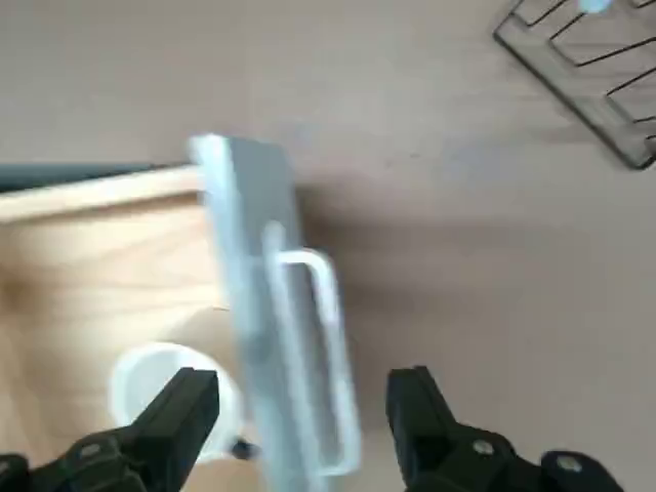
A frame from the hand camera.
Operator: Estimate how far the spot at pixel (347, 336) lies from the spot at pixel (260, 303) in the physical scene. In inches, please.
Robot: approx 13.0 inches
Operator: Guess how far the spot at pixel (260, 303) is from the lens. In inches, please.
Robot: It's about 8.8 inches away.
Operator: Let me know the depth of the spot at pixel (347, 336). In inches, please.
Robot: Its depth is about 21.1 inches.
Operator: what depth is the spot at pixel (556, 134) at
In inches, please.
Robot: Close to 17.7 inches.
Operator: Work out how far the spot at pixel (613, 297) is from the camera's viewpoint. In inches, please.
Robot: It's 18.9 inches away.
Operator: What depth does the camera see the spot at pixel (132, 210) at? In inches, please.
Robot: Somewhere near 13.7 inches.
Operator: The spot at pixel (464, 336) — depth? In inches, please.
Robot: I'd estimate 20.3 inches.
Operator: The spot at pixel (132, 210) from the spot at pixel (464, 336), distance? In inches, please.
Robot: Roughly 16.3 inches in a straight line.
